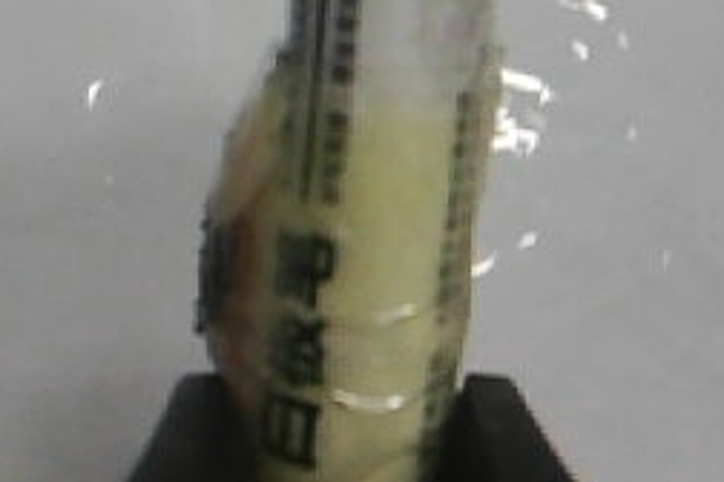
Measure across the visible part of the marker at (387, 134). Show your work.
Real size ≈ 2.0 cm
Endpoints: (243, 115), (488, 148)
Apparent size = √((488 − 243)² + (148 − 115)²) = 247 px
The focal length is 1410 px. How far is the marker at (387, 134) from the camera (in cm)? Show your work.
Depth = focal length × real size ÷ apparent size = 1410 × 2.0 ÷ 247 = 11.4 cm
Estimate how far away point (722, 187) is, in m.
0.207
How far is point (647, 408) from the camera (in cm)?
20.6
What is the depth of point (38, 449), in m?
0.191
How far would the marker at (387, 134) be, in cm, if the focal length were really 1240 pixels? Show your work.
Depth = focal length × real size ÷ apparent size = 1240 × 2.0 ÷ 247 = 10.0 cm
